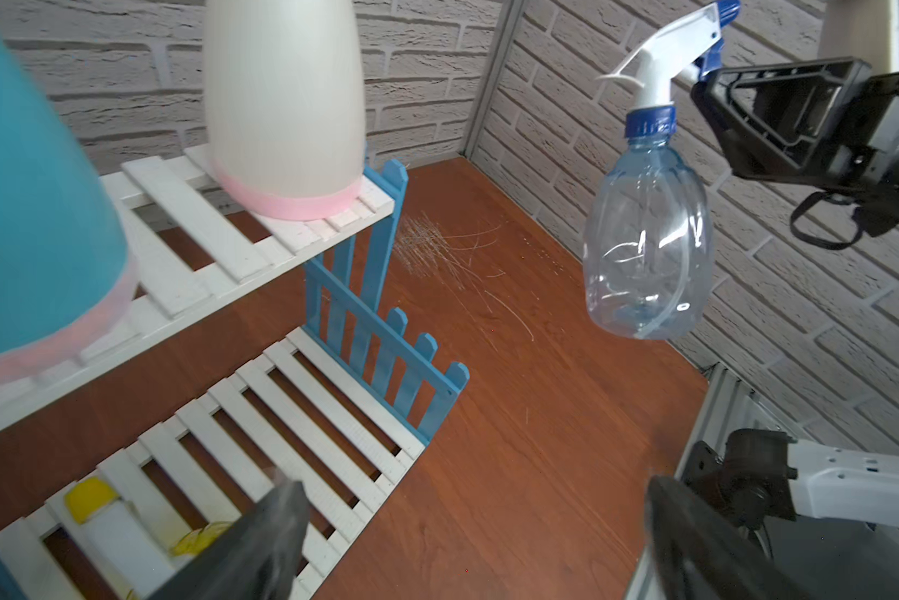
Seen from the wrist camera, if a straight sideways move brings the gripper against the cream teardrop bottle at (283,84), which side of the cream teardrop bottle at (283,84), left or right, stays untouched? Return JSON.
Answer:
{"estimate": "left"}
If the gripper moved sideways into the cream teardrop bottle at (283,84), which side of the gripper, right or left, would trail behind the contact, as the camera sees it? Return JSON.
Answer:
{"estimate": "right"}
